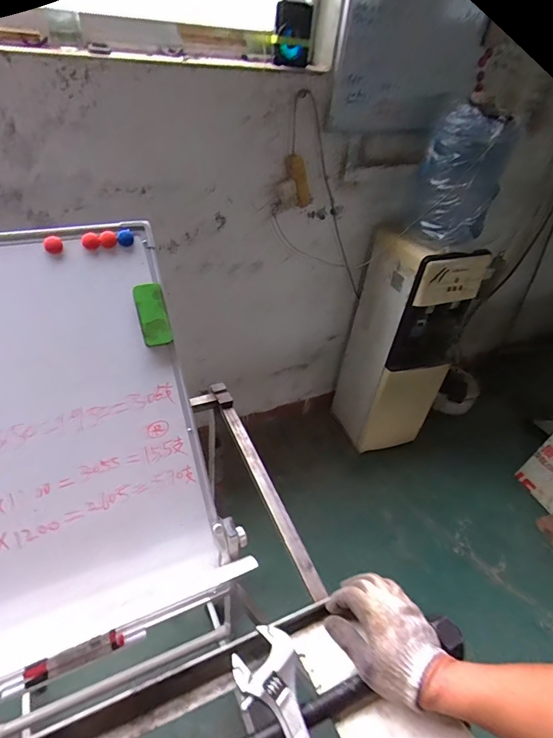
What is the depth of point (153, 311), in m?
0.716
